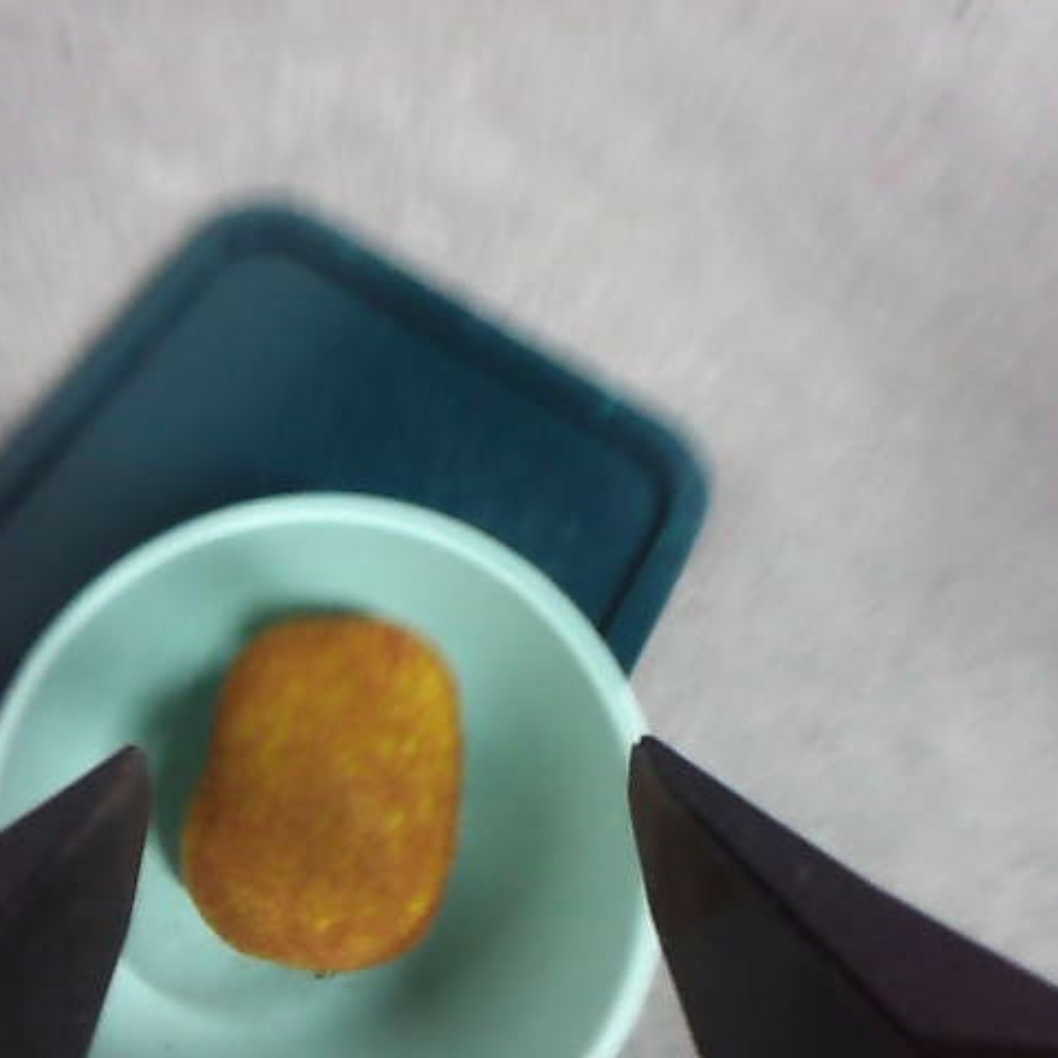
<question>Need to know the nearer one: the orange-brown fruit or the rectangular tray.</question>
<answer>The orange-brown fruit, by the look of it.</answer>
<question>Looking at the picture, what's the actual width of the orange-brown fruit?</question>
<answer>5.2 centimetres or so.</answer>
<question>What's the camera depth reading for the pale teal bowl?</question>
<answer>21.1 centimetres.</answer>
